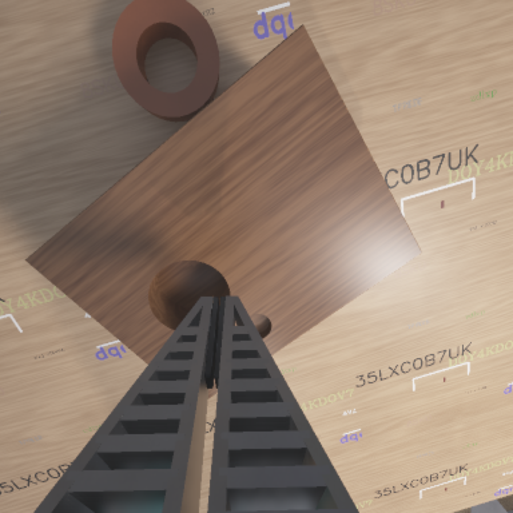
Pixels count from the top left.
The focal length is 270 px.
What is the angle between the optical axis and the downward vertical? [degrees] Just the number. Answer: 21
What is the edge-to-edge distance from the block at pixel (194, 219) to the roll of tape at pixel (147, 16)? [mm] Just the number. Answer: 9
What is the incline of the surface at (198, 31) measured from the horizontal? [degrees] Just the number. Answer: 0
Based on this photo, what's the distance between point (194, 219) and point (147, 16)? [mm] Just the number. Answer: 110
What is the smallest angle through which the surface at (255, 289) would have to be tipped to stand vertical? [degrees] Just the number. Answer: 90
